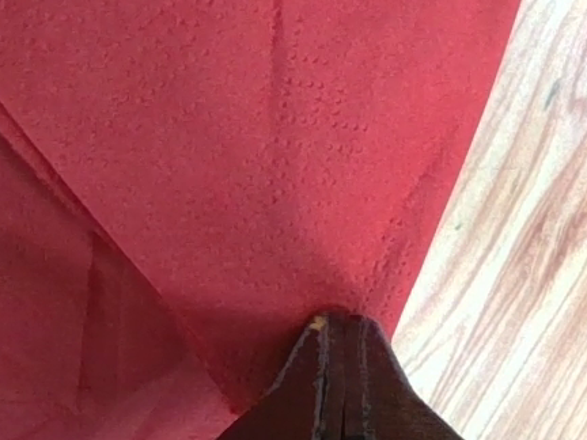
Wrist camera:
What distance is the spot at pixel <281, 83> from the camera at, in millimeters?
~127 millimeters
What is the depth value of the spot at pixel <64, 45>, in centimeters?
~11.5 centimeters
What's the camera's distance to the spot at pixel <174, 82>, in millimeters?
~121 millimeters
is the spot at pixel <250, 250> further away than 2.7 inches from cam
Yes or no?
yes
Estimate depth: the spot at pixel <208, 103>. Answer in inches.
~4.9 inches
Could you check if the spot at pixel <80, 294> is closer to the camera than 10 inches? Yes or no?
yes
